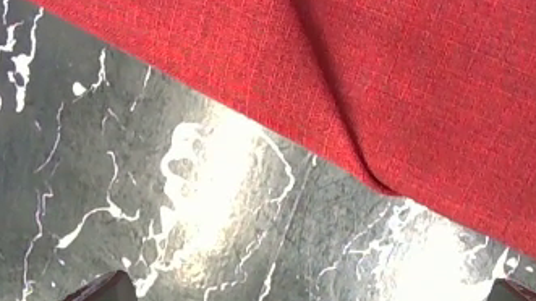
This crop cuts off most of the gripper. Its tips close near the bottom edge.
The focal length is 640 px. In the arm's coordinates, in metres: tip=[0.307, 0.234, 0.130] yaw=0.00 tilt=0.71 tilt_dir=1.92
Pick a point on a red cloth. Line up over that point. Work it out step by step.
Red cloth: pixel (486, 89)
Where the gripper would land: (388, 197)
Gap right in the image ≈ 0.037 m
Gap up in the image ≈ 0.044 m
Image right, in the arm's axes = (cos(yaw), sin(yaw)) = (cos(0.00), sin(0.00)) = (1.000, 0.000)
Image up, in the arm's axes = (-sin(yaw), cos(yaw)) = (0.000, 1.000)
Move = gap right · image right + gap up · image up = 0.037 · (1.000, 0.000) + 0.044 · (0.000, 1.000) = (0.037, 0.044) m
Goal = tip + move = (0.307, 0.234) + (0.037, 0.044) = (0.344, 0.278) m
Distance to move = √(0.037² + 0.044²) = 0.057 m
Lined up before moving (within 0.02 m)? 0.057 ≥ 0.02, so no
